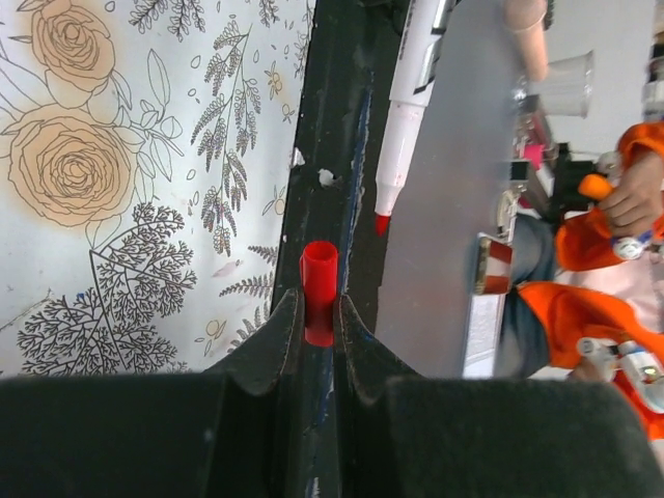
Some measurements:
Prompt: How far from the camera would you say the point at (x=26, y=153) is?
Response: 12.7 cm.

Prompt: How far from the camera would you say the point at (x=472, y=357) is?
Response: 55.2 cm.

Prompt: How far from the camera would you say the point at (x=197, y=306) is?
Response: 18.5 cm.

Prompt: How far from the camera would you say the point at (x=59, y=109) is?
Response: 13.3 cm.

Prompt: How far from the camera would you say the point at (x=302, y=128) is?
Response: 23.6 cm.

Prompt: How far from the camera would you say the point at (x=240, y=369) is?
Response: 8.0 cm.

